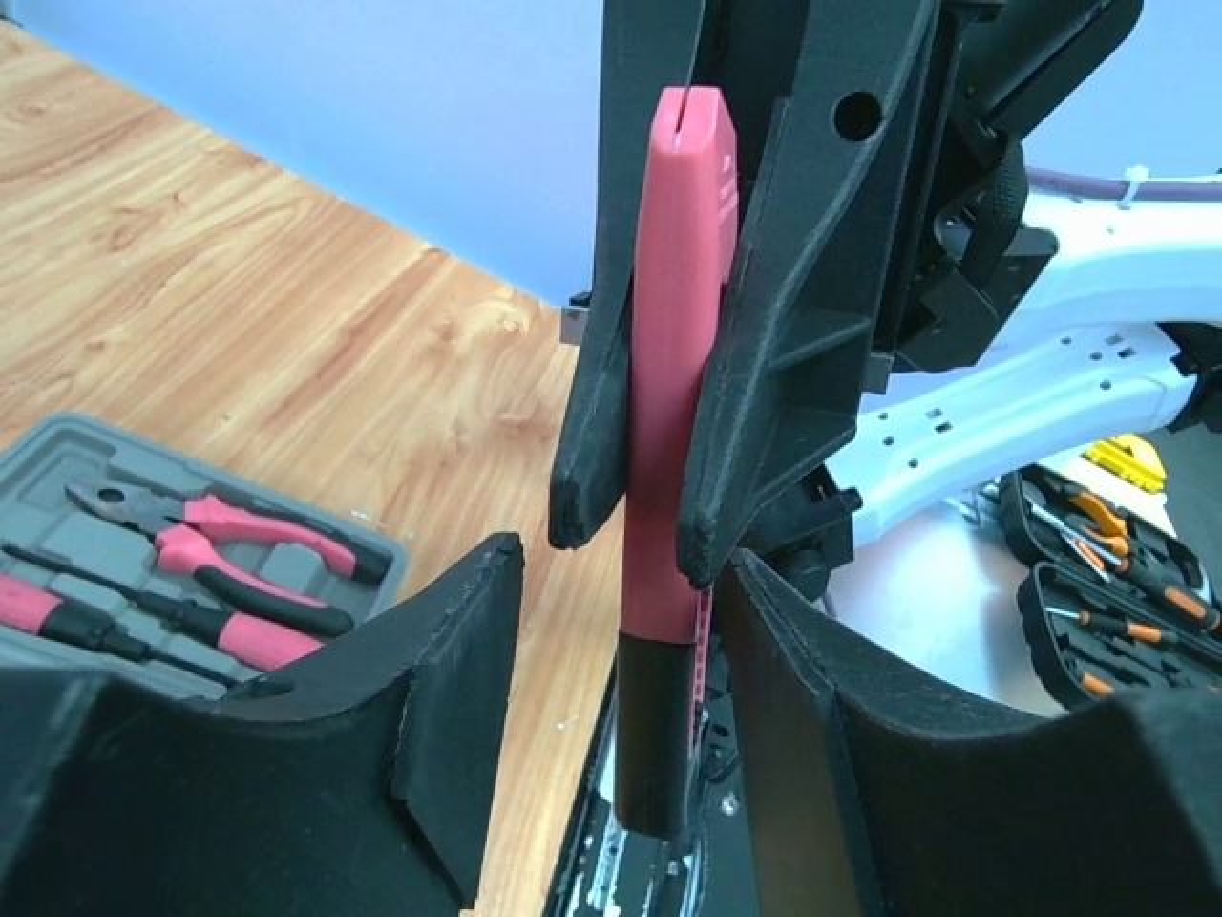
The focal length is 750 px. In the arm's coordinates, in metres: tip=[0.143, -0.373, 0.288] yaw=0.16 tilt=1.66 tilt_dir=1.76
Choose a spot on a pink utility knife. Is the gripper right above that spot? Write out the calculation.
Pink utility knife: at (690, 195)
Going straight down, the gripper lands at: (619, 558)
Error right in the picture ≈ -0.019 m (as if seen from straight overhead; perspective puts the point's pixel right of the landing spot)
Error up in the picture ≈ 0.002 m
Picture right, in the arm's axes = (cos(yaw), sin(yaw)) = (cos(0.16), sin(0.16)) = (0.987, 0.159)
Picture up, in the arm's axes = (-sin(yaw), cos(yaw)) = (-0.159, 0.987)
Move = error right * picture right + error up * picture up = -0.019 * (0.987, 0.159) + 0.002 * (-0.159, 0.987) = (-0.019, -0.001) m
Target = tip + move = (0.143, -0.373) + (-0.019, -0.001) = (0.124, -0.374) m
Length of the move = sqrt((-0.019)^2 + (-0.001)^2) = 0.019 m
Lined up (within 0.02 m)? 0.019 < 0.02, so yes
